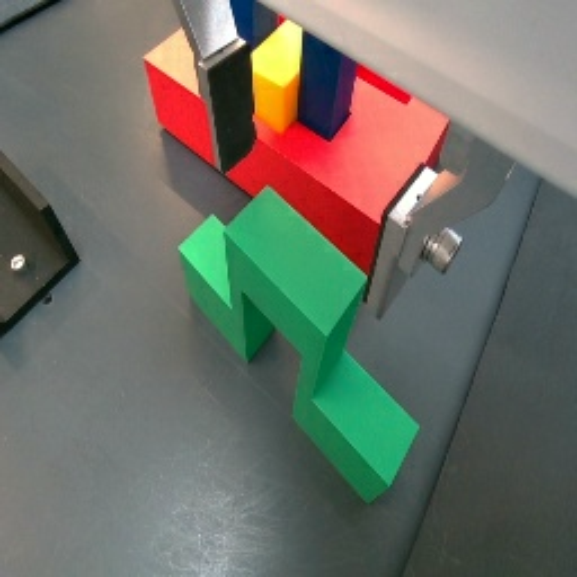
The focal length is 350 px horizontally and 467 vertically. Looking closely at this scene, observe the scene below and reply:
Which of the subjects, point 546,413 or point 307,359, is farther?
point 546,413

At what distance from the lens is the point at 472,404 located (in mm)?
223

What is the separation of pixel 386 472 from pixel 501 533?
2.33 inches

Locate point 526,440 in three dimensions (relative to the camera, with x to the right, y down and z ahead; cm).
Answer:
(13.3, 6.2, 18.9)

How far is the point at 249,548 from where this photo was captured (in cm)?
19.8

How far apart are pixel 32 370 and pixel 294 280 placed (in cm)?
19.6

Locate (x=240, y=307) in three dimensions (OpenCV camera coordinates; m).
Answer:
(-0.023, 0.008, 0.197)

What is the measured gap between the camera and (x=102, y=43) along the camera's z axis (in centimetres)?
39.1

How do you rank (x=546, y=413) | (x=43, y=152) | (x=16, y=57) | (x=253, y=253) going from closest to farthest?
(x=253, y=253), (x=546, y=413), (x=43, y=152), (x=16, y=57)

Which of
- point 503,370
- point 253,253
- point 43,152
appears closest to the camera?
point 253,253

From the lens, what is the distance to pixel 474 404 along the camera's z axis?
0.222 metres

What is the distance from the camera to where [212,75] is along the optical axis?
0.477ft

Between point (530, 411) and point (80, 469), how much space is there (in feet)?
0.868

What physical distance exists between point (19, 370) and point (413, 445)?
0.864 ft

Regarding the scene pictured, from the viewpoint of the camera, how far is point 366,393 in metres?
0.190

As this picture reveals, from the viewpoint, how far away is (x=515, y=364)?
0.221 m

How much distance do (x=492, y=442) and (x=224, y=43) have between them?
0.211 meters

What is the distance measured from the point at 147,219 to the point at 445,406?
250 millimetres

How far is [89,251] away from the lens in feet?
0.904

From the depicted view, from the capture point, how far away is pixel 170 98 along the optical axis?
29.9 centimetres

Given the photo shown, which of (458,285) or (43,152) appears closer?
(458,285)

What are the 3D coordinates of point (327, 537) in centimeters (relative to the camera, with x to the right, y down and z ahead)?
(2.6, 10.8, 20.1)
